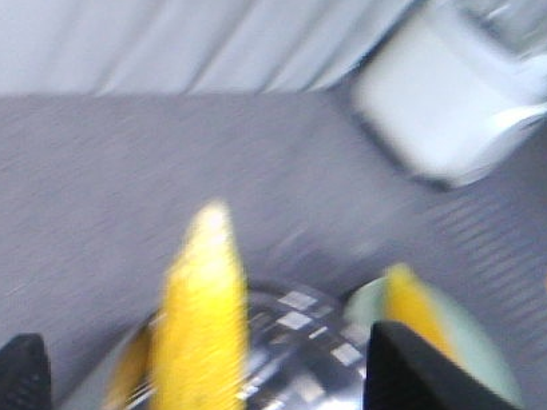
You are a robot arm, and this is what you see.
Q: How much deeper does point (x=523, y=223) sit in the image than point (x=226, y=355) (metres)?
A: Approx. 0.614 meters
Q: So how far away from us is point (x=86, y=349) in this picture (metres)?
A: Approx. 0.456 meters
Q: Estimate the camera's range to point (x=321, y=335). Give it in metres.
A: Approx. 0.430 meters
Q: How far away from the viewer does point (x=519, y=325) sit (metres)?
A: Approx. 0.777 meters
